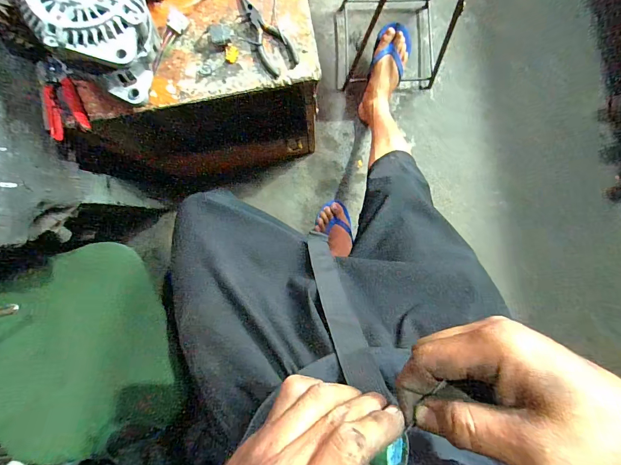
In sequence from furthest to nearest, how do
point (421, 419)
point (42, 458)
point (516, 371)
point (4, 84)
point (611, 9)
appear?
point (611, 9)
point (42, 458)
point (4, 84)
point (421, 419)
point (516, 371)

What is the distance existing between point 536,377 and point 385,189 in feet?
1.385

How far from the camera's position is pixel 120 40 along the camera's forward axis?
0.396 meters

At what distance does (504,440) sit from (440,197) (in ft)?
3.109

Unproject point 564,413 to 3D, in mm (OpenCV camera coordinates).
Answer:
(117, 83, 163)

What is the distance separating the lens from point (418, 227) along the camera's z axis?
511mm

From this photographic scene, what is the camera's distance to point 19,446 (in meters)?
0.728

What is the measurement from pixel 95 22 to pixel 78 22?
18 mm

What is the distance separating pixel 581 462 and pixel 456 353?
0.209ft

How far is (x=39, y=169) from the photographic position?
506mm

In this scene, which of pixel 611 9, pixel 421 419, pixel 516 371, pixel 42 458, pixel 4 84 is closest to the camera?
pixel 516 371

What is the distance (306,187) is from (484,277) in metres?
0.622

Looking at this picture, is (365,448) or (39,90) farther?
(39,90)

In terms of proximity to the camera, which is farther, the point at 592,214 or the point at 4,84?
the point at 592,214

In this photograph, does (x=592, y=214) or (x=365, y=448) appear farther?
(x=592, y=214)

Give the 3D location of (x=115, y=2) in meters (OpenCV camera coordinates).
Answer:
(-0.236, -0.281, 0.390)

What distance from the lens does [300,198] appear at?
39.51 inches

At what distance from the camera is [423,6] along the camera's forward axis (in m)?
0.999

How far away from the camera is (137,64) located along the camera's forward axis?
0.454 m

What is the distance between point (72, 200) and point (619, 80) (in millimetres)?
1490

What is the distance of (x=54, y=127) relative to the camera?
510 millimetres

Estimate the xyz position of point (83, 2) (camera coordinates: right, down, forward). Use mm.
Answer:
(-269, -274, 382)

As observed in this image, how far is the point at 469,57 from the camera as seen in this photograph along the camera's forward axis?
3.295ft
